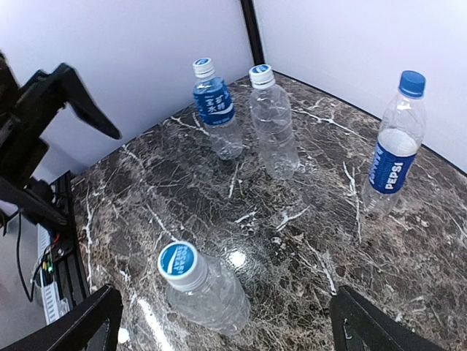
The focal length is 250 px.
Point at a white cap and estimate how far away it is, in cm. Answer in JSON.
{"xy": [204, 69], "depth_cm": 38.1}
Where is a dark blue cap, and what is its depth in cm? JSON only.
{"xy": [412, 84], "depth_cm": 19.8}
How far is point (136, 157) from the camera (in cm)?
61.1
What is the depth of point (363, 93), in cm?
53.0
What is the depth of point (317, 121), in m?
0.543
